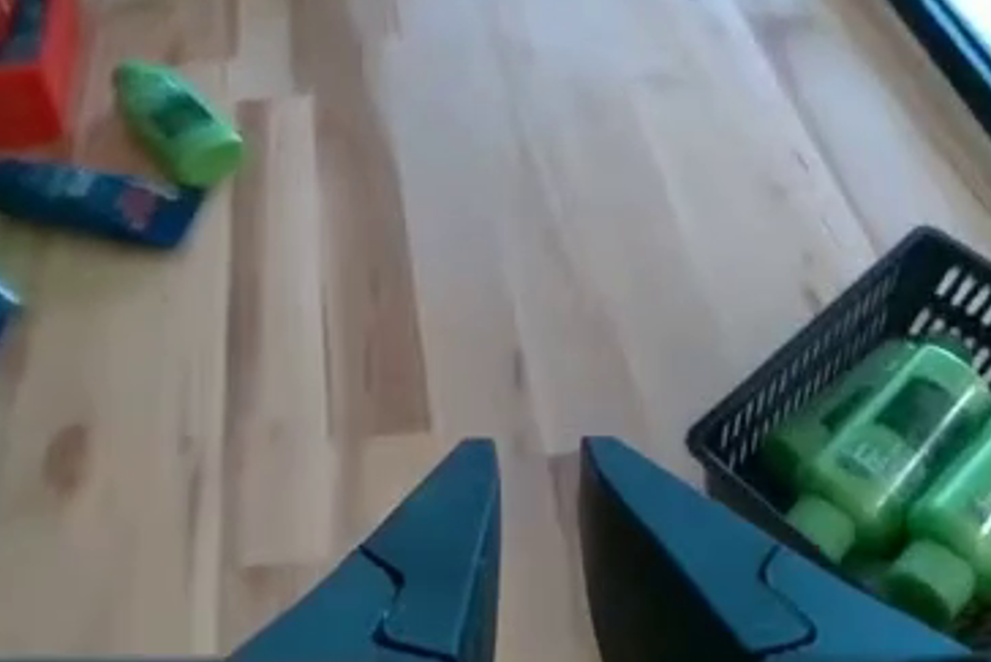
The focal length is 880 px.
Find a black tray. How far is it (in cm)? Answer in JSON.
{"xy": [940, 439], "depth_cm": 30.8}
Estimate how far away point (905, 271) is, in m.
0.361
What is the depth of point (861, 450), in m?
0.304
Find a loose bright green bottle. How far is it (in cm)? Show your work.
Position in the image: (181, 118)
Edges: (146, 149), (200, 95)
Apparent size = √((200 − 146)² + (149 − 95)²) = 76 px
Physical size ≈ 4.0 cm
Depth = focal length × physical size ÷ apparent size = 880 × 4.0 ÷ 76 = 46.3 cm
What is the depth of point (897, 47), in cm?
52.4
